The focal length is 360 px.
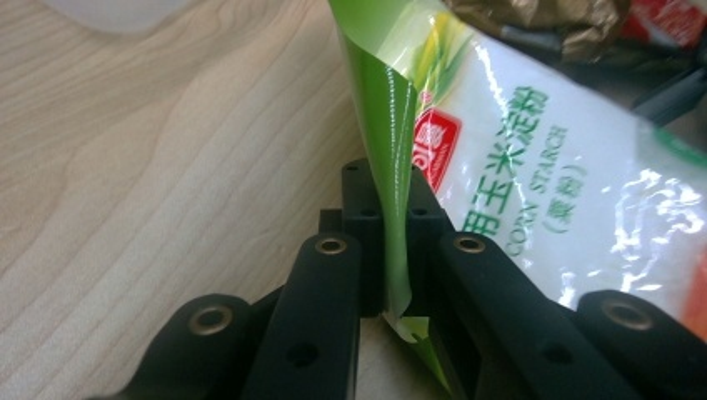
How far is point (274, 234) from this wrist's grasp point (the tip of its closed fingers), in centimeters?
4.4

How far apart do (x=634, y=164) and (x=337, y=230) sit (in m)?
0.094

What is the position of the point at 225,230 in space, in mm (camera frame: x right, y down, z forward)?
(-45, 11, 127)

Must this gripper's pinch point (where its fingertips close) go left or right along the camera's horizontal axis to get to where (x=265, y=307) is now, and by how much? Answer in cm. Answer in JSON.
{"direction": "left", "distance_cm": 2.1}

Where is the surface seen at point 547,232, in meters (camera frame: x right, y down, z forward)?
(0.054, 0.009, 0.100)

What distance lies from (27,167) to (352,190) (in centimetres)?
11.2

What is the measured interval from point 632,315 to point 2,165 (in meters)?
0.175

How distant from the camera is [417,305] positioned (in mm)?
84

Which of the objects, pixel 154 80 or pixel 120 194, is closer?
pixel 120 194

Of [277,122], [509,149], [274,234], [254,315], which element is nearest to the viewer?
[254,315]

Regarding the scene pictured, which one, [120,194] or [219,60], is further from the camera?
[219,60]

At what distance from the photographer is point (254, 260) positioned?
125 mm

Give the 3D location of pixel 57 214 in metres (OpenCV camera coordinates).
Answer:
(-0.096, 0.004, 0.116)

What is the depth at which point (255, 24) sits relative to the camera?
0.184 metres

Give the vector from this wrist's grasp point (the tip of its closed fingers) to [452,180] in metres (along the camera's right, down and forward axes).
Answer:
(0.026, -0.001, 0.006)

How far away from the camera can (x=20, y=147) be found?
12.4 centimetres

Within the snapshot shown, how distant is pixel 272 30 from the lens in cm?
18.5

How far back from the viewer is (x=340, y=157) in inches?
6.16

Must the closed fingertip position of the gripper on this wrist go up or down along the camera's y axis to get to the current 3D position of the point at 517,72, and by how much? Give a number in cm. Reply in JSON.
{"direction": "up", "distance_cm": 4.0}

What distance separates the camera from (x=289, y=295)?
0.062m

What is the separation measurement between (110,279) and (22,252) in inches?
1.04

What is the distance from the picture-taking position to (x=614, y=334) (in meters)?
0.054

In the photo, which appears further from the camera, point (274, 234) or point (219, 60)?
point (219, 60)

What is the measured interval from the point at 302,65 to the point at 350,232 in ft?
0.397

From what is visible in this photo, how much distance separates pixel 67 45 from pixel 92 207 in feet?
0.259

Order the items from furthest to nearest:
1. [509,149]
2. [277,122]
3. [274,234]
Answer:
[277,122], [274,234], [509,149]

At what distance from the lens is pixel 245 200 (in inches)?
5.32
